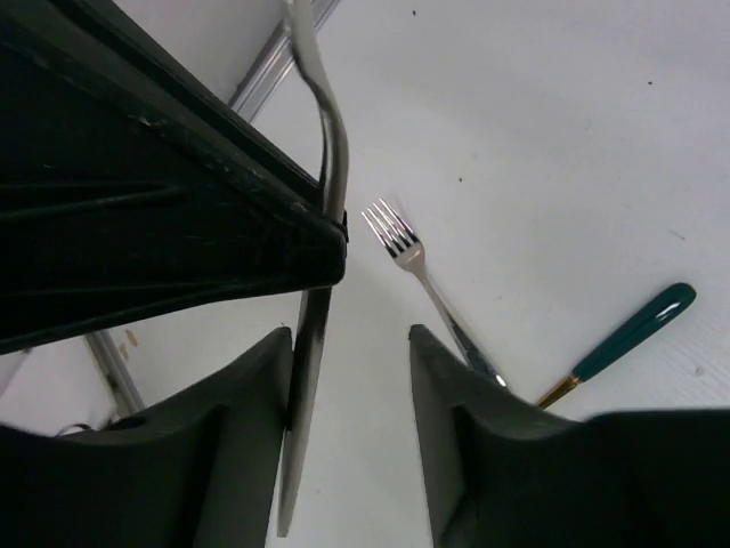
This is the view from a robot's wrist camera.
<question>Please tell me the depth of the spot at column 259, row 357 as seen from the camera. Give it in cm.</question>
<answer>11.3</answer>
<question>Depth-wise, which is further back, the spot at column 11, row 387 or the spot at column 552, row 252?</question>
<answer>spot at column 11, row 387</answer>
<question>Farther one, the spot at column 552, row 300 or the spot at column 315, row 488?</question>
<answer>spot at column 315, row 488</answer>
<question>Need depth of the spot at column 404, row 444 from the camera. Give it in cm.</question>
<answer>32.8</answer>
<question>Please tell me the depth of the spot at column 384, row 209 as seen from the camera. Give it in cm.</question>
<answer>38.3</answer>
